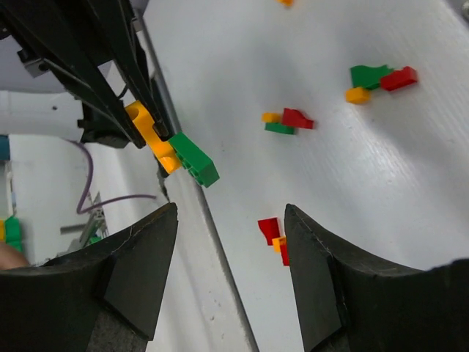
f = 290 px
Operator: When shrinking the frame from the right edge only, which survives the crop longest, the green brick seen at (196, 161) or the red lego seen at (404, 77)?
Robot: The green brick
Operator: If this photo were placed immediately to the right of another photo, would the red lego seen at (404, 77) be closer to the join than to this photo's outer edge?
Robot: No
Operator: To correct an aim that landed on the small green lego seen at (365, 76) when the green brick seen at (196, 161) was the target, which way in the image should it move, right or left?
Robot: Left
Operator: Were both items moved onto the same ray from the camera without changing their distances, which would be the occluder, the red lego seen at (404, 77) or the green brick seen at (196, 161)?
Robot: The green brick
Operator: Suppose the image is mirrored so that its top and bottom trade places. Is the small green lego seen at (365, 76) then on the right or left side?
Robot: Right
